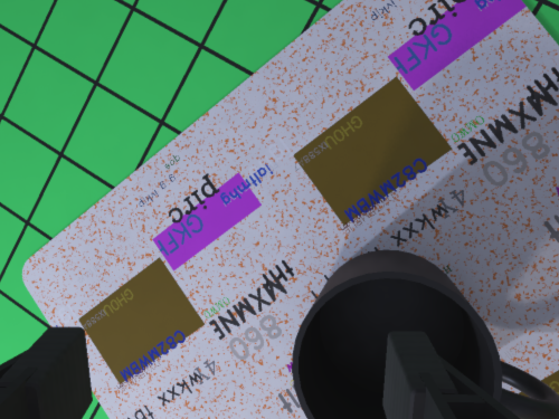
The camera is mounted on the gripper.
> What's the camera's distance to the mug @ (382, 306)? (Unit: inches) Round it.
11
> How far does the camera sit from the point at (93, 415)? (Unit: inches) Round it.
13
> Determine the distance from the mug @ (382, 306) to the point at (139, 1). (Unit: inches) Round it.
10
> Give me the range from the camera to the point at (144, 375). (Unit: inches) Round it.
12
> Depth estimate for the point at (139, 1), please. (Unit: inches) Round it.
12
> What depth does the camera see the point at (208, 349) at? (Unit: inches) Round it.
12
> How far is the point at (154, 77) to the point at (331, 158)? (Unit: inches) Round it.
5
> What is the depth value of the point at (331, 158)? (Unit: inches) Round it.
11
